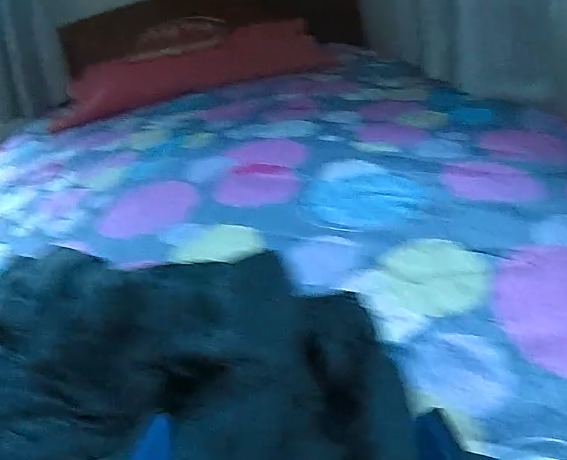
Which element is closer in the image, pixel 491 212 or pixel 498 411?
pixel 498 411

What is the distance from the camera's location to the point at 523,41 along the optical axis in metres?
0.611

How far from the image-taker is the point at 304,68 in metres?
1.332

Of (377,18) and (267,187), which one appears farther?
(377,18)

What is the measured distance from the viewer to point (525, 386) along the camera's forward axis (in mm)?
255

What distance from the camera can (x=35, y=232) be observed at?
63.2 cm

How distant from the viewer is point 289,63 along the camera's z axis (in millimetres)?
1347

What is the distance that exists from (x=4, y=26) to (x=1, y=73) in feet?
0.674

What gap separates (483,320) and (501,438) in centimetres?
10.6

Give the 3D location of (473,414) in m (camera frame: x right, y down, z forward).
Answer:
(0.123, 0.115, 0.247)

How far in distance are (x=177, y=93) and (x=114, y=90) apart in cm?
23.9

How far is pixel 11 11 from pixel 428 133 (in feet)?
5.464

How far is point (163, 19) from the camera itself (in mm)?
1595

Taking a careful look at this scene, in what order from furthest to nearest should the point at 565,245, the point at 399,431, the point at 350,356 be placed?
1. the point at 565,245
2. the point at 350,356
3. the point at 399,431

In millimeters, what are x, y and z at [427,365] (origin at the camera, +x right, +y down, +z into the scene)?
(102, 93, 289)

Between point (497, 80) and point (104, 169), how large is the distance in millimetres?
734

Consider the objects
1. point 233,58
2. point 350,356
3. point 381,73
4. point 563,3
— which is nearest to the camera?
point 350,356

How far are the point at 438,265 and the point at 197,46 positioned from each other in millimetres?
1275

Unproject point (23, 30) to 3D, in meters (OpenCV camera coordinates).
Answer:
(-1.035, -0.862, 1.440)

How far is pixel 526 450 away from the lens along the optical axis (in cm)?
21.6

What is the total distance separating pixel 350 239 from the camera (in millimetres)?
443

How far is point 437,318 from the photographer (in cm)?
32.7

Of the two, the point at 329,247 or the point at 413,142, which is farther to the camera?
the point at 413,142
